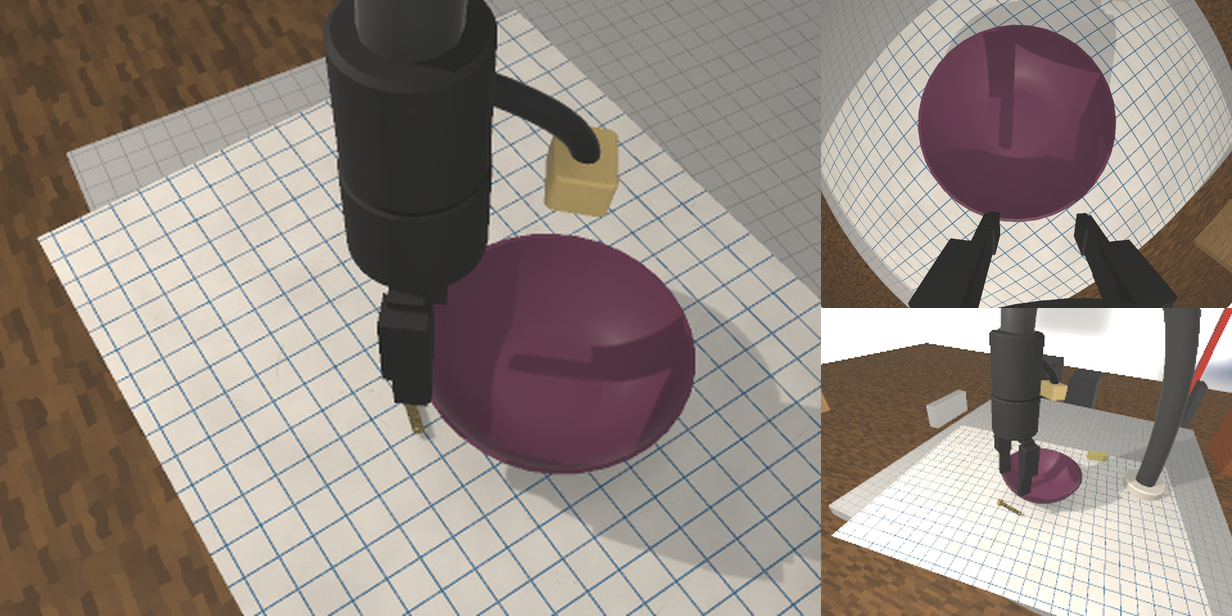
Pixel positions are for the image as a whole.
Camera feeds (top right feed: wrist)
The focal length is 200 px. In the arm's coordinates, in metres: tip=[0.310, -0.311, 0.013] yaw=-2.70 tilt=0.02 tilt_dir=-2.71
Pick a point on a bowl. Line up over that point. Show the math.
Bowl: pixel (1017, 122)
Spot straight below the gripper: (1036, 215)
Offset right in the image ~ -0.021 m
Offset up in the image ~ 0.081 m
Image right, in the arm's axes = (cos(yaw), sin(yaw)) = (cos(-2.70), sin(-2.70)) = (-0.904, -0.427)
Image up, in the arm's axes = (-sin(yaw), cos(yaw)) = (0.427, -0.904)
Move = offset right * image right + offset up * image up = -0.021 * (-0.904, -0.427) + 0.081 * (0.427, -0.904) = (0.054, -0.064) m
Target = tip + move = (0.310, -0.311) + (0.054, -0.064) = (0.364, -0.375) m
Distance to move = sqrt(0.054**2 + (-0.064)**2) = 0.084 m
Already lined up (within 0.02 m)? 0.084 >= 0.02, so no
